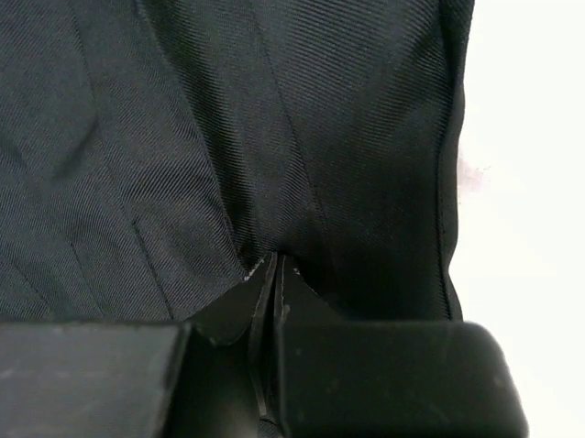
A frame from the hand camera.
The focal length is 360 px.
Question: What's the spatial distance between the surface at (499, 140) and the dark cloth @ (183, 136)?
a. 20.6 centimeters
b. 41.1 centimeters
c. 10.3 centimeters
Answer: c.

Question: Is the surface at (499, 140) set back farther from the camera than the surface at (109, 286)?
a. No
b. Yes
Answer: a.

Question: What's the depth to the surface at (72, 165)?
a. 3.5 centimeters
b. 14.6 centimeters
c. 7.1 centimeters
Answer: b.

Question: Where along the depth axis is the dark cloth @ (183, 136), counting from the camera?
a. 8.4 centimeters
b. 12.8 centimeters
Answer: b.

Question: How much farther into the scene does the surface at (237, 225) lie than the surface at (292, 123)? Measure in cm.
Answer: 2.2 centimeters

